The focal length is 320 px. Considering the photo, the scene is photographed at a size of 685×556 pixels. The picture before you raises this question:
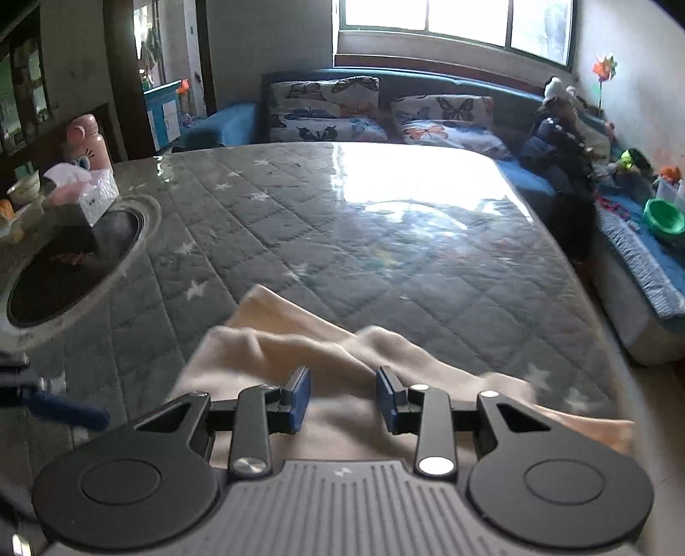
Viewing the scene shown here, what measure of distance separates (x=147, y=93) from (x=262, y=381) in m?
3.27

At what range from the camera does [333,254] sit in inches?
11.21

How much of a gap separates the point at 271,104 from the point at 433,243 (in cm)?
166.3

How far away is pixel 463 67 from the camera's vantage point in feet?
5.42

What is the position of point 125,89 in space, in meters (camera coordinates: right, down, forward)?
(-1.653, -1.575, 1.583)

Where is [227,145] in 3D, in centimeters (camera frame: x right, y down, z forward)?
(-49.1, -64.3, 117.4)

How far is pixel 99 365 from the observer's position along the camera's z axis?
0.631ft

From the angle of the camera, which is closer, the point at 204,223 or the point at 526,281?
the point at 526,281

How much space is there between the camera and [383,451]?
5.11 inches

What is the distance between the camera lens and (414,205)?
352 mm

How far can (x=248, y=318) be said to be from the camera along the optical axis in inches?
8.05

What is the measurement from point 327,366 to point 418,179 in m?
0.34

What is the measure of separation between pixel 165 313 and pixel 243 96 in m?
1.99

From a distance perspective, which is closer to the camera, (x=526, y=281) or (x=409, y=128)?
(x=526, y=281)

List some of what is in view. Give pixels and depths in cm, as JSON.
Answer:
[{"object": "cloth", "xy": [299, 350], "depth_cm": 15.9}]

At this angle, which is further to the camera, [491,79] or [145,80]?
[145,80]

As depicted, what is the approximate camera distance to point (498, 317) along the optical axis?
22.9cm

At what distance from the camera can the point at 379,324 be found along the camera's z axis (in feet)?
0.74
